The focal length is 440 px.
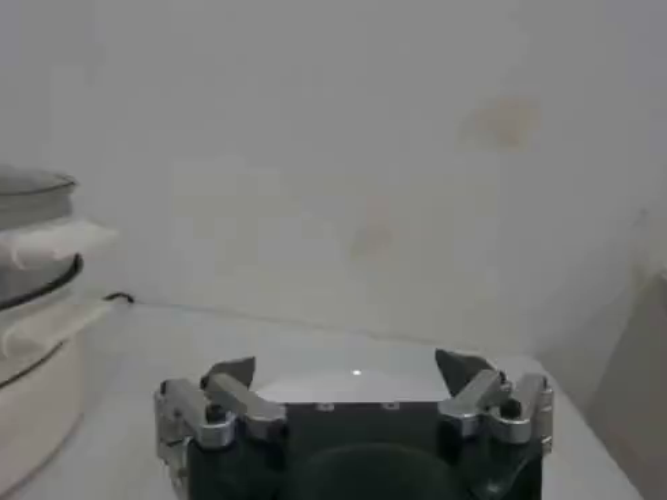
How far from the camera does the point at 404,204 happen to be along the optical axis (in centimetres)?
62.2

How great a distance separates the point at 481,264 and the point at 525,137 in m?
0.178

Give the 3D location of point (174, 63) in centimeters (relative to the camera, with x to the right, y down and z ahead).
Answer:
(-22.2, -26.0, 61.4)

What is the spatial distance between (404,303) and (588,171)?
0.303 metres

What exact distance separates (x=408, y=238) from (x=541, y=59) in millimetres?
283

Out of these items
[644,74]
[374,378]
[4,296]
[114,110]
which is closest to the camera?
[4,296]

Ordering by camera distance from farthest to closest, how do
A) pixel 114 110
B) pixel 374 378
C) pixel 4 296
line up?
1. pixel 114 110
2. pixel 374 378
3. pixel 4 296

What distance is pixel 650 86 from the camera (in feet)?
1.830

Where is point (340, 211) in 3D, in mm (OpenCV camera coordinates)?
(9, -55, 633)

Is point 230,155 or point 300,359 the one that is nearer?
point 300,359

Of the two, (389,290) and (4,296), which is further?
(389,290)

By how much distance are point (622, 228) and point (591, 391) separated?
24.3cm

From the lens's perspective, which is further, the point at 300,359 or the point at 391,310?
the point at 391,310

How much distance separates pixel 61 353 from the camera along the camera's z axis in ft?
1.177

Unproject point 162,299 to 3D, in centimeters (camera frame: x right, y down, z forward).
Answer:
(-26.9, 7.8, 68.8)

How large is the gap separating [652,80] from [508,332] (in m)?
0.371

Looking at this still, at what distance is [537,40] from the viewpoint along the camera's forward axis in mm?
559

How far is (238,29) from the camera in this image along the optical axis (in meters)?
0.595

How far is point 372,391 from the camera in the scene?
47.7 centimetres

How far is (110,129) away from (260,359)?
1.318 feet

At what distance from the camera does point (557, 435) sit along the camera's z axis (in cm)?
46.5

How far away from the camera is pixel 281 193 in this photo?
2.089 ft

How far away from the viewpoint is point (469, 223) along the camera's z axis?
0.618 metres
